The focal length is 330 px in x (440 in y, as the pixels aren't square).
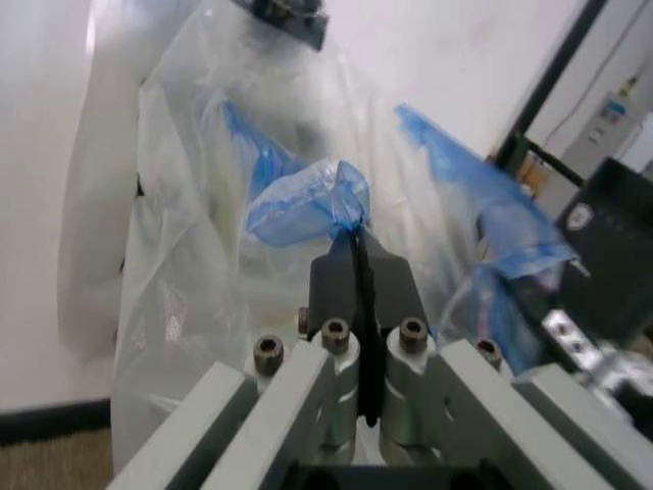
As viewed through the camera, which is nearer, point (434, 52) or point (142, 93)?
point (142, 93)

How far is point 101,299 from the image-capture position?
0.350m

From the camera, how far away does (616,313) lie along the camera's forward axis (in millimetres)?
573

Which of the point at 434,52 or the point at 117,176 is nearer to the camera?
the point at 117,176

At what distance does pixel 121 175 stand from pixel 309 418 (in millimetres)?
312

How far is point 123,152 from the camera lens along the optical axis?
30.0 cm

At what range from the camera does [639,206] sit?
0.569m

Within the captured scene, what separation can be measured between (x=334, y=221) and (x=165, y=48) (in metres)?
0.236

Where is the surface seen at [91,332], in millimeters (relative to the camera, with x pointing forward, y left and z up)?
(361, 256, -70)

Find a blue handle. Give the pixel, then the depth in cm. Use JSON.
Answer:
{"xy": [306, 199], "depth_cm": 14.6}

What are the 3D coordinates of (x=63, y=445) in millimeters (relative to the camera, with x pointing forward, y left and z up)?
(490, 389, -222)

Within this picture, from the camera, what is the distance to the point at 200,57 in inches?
12.00

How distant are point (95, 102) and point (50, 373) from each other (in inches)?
12.59

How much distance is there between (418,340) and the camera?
84 millimetres

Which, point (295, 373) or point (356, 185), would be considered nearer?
point (295, 373)

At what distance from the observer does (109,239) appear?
329 mm

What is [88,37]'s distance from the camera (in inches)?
10.48
